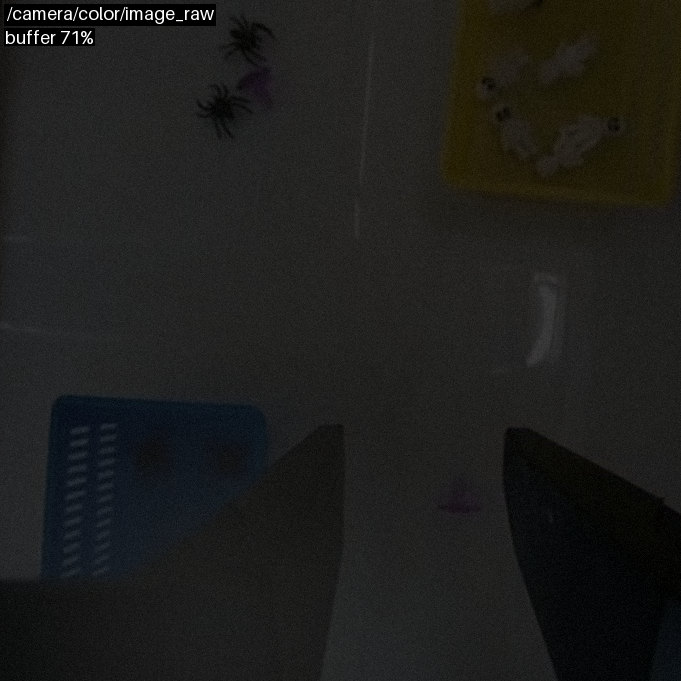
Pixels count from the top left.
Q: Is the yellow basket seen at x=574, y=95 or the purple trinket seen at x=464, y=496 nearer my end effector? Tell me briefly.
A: The purple trinket is the closer one.
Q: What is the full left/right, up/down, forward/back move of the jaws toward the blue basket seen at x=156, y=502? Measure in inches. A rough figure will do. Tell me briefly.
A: Head 5 in to the left, 6 in down and 8 in forward.
